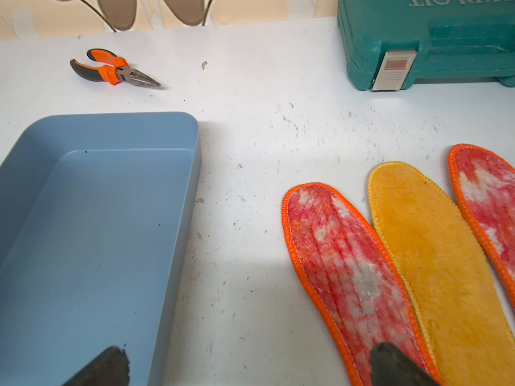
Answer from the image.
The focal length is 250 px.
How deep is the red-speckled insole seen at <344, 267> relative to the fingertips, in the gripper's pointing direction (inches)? 4.1 in ahead.
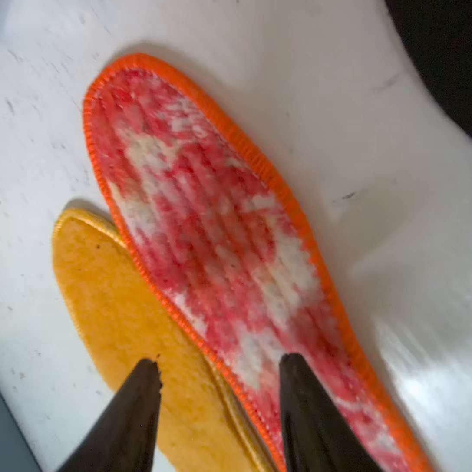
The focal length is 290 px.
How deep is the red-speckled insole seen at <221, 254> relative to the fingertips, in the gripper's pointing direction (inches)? 1.2 in ahead.
